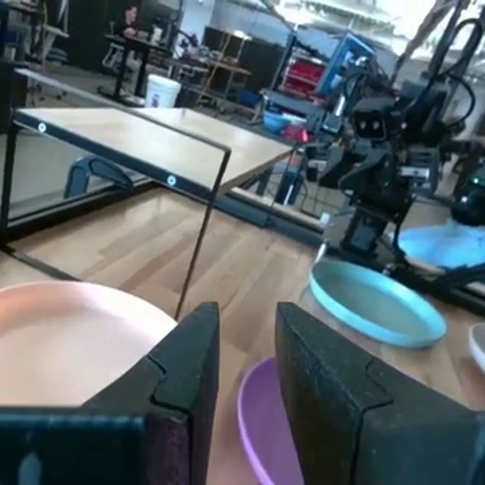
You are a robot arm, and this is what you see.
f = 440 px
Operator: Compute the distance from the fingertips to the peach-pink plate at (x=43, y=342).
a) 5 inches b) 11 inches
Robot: b
